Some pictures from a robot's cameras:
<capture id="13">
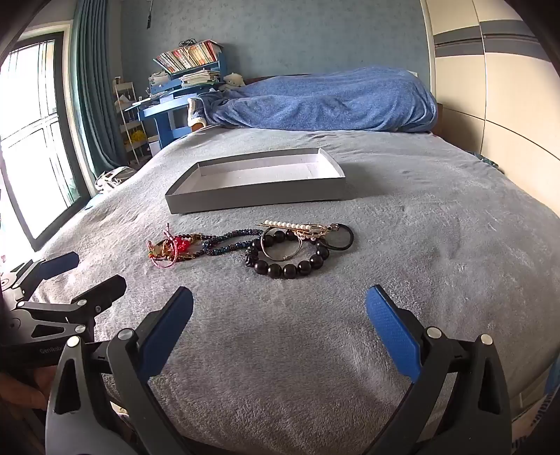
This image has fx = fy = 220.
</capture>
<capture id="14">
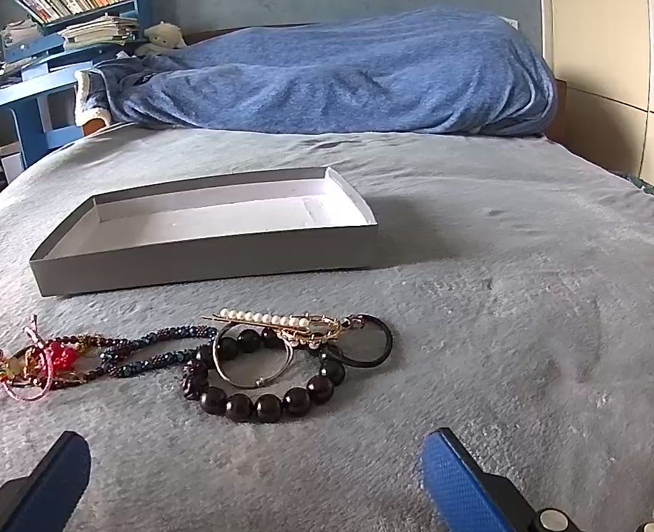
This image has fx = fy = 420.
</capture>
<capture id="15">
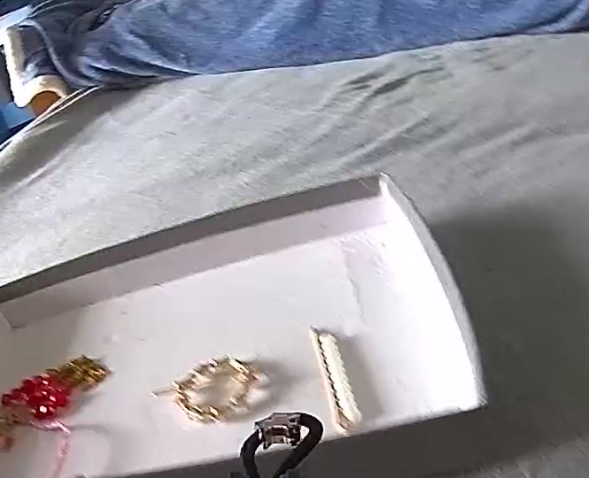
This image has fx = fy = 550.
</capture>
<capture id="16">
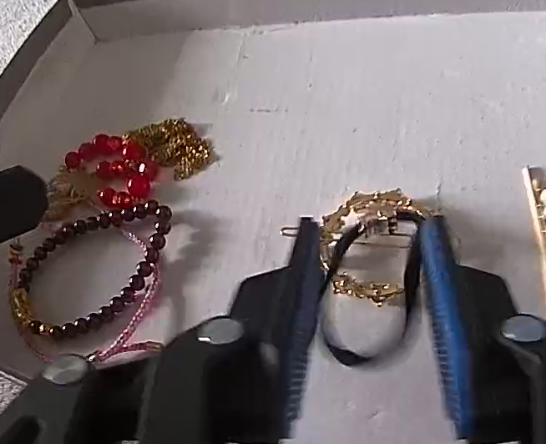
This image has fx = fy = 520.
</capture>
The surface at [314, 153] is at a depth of 19.1cm.
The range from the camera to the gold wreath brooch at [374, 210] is 16.4cm.
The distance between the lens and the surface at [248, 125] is 20.8cm.
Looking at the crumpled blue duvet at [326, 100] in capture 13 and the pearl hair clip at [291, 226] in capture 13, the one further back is the crumpled blue duvet.
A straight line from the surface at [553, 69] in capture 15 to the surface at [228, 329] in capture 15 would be 51.9cm long.
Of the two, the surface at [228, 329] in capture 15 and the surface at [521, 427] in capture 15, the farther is the surface at [228, 329] in capture 15.
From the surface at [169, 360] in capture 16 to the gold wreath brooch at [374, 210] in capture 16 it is 10.1cm.
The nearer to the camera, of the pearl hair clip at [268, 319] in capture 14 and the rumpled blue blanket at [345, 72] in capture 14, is the pearl hair clip.
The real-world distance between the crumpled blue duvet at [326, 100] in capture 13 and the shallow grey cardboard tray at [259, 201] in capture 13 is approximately 93.6cm.
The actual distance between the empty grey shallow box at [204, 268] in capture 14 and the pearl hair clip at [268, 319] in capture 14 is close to 9.9cm.
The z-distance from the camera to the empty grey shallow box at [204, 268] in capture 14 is 31.3cm.
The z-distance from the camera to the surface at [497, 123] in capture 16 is 17.2cm.
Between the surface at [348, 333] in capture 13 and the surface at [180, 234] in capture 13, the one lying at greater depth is the surface at [180, 234] in capture 13.
